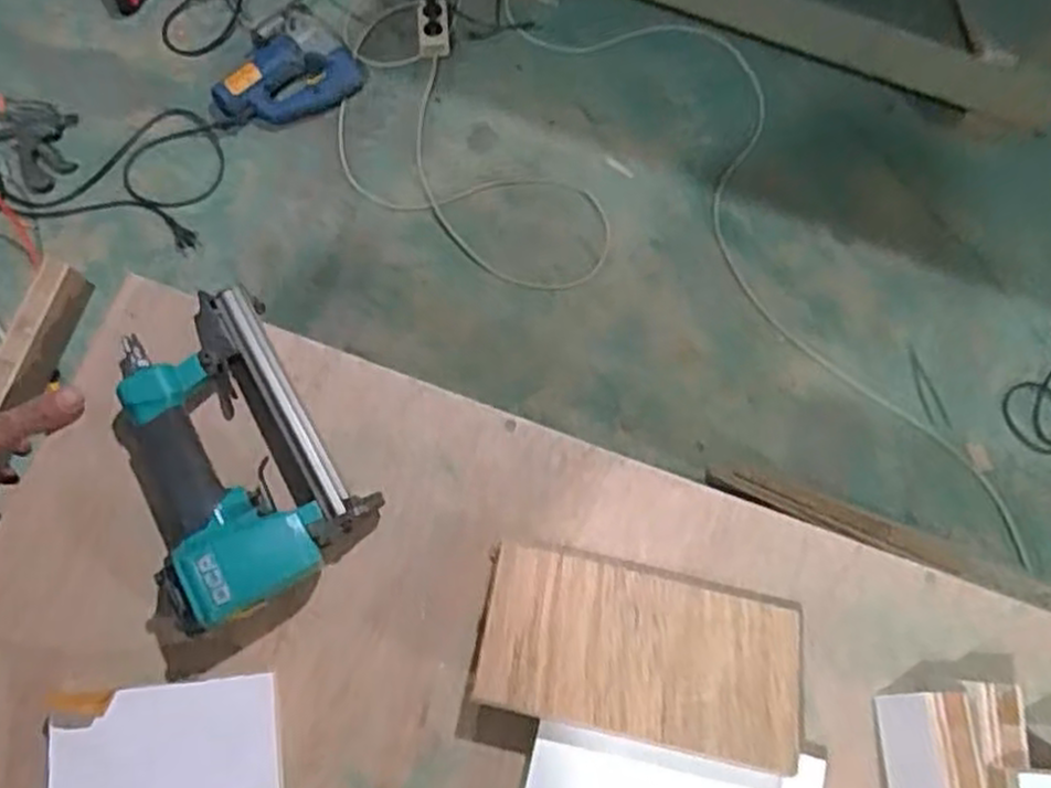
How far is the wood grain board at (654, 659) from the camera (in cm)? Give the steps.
Endpoints: (482, 618), (802, 691)
Actual size ≈ 19.7 cm
Size in the image = √((802 - 482)² + (691 - 618)²) = 328 px
Focal length ≈ 830 px
Depth = focal length × actual size / size in the image = 830 × 19.7 / 328 = 49.9 cm
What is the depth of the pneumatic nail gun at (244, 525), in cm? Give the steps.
Endpoints: (130, 335), (293, 587)
Actual size ≈ 19.1 cm
Size in the image = √((293 - 130)² + (587 - 335)²) = 300 px
Depth = focal length × actual size / size in the image = 830 × 19.1 / 300 = 52.8 cm
